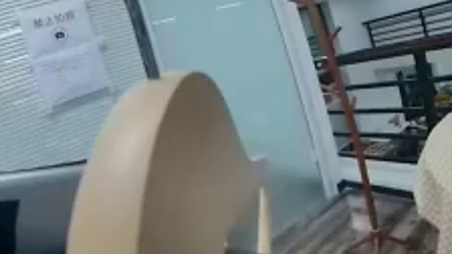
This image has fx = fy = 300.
- the paper notice seen at 65,59 width estimate: 0.3m
- the paper notice seen at 65,59 camera depth: 1.4m
